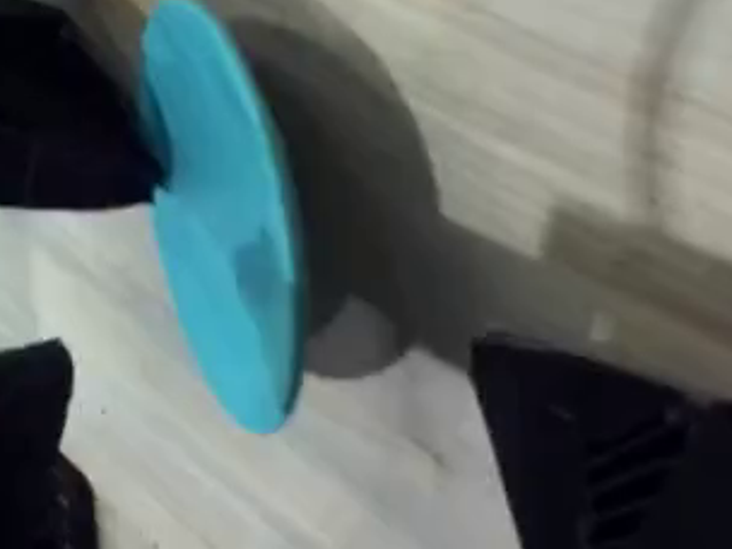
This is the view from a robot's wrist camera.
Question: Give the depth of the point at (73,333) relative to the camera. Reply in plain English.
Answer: Its depth is about 37.3 centimetres.

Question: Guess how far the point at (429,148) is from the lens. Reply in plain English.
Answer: Estimated at 20.7 centimetres.

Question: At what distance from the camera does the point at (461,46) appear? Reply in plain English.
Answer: 19.0 centimetres.

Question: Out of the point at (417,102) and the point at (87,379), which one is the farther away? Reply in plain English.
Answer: The point at (87,379), by depth.

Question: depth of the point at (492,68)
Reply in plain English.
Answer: About 18.8 centimetres.

